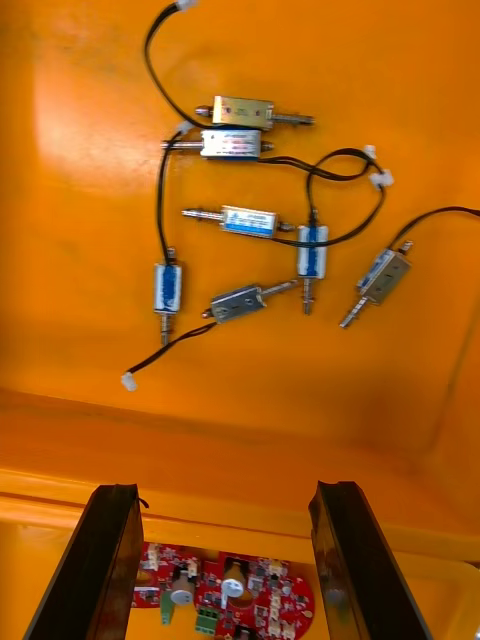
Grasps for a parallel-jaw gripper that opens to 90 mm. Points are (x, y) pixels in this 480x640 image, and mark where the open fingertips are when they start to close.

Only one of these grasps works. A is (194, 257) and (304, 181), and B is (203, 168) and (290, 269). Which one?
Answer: A

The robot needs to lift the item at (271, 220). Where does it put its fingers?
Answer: [[243, 252], [253, 189]]

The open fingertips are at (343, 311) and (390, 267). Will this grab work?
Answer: No

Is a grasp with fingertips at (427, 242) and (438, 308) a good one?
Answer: No

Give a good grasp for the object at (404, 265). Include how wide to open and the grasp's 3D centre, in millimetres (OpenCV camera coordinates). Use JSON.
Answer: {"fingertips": [[342, 272], [391, 306]], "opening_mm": 37, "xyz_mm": [81, -12, 232]}

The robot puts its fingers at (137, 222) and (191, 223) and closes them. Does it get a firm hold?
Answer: Yes

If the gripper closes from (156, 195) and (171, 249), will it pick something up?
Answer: No

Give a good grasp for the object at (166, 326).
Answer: [[123, 154], [206, 192]]

